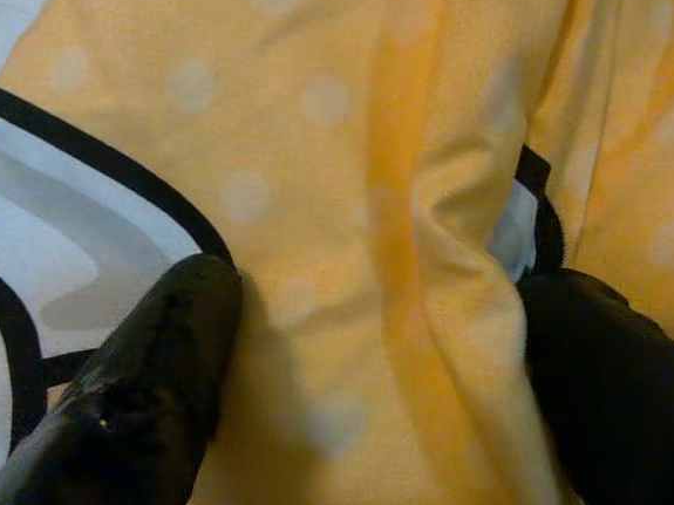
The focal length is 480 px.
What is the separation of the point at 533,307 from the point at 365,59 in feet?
0.201

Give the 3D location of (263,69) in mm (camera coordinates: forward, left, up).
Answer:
(102, 16, 39)

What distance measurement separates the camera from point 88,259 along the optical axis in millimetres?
99

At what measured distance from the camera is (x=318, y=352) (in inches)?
3.77

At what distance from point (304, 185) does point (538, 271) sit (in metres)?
0.051

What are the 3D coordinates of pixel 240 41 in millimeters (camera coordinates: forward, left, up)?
(102, 21, 45)

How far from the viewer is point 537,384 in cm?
8.0

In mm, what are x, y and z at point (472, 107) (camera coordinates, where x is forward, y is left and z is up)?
(83, -24, 25)

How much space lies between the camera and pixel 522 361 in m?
0.078

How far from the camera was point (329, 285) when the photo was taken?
99 millimetres

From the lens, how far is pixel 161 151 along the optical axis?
0.102 m

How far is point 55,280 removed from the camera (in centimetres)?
9.8

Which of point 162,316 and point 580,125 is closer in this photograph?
point 162,316

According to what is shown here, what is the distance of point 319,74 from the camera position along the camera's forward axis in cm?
10.1

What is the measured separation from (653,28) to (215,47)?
9.8cm

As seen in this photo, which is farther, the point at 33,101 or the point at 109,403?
the point at 33,101

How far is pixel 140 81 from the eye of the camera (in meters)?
0.101

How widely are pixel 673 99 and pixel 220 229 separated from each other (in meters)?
0.103

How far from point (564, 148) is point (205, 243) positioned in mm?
78

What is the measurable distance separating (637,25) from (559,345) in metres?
0.077

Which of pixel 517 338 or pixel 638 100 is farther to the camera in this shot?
pixel 638 100
